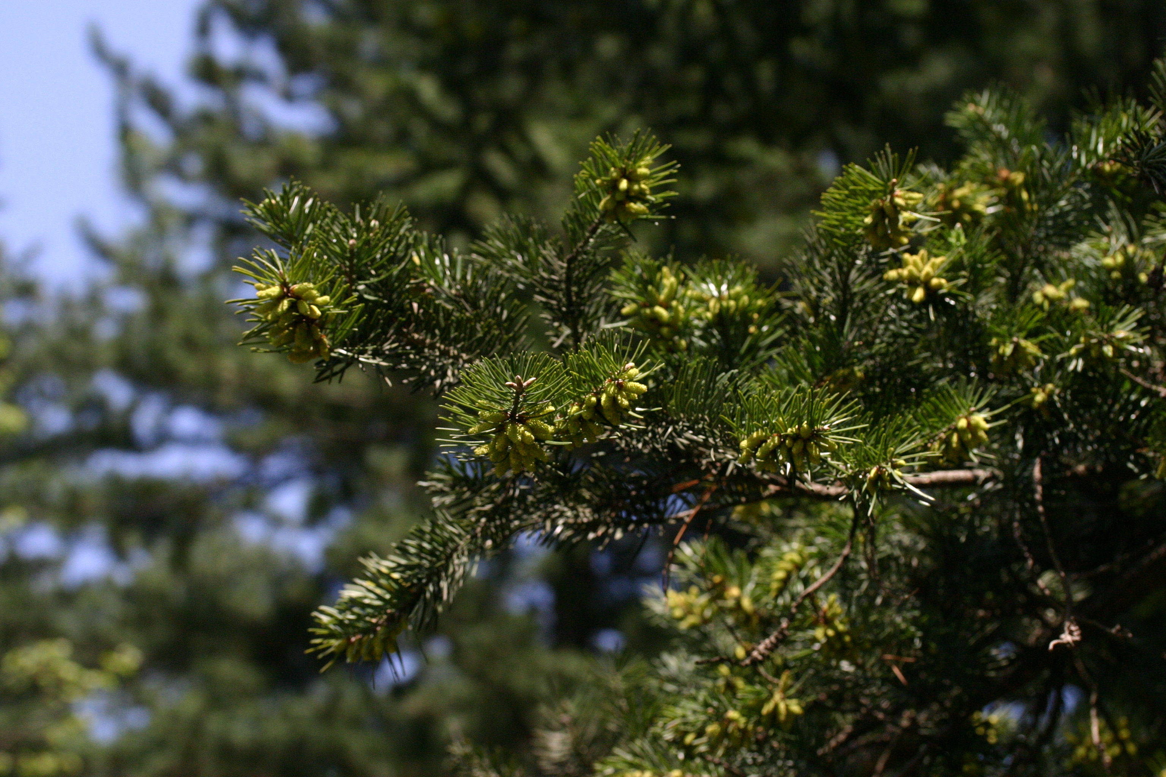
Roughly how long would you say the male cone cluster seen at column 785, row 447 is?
3.7 centimeters
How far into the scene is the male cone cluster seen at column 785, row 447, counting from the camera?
47.8 centimeters
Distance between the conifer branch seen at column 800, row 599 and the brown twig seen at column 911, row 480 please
8.6 centimeters
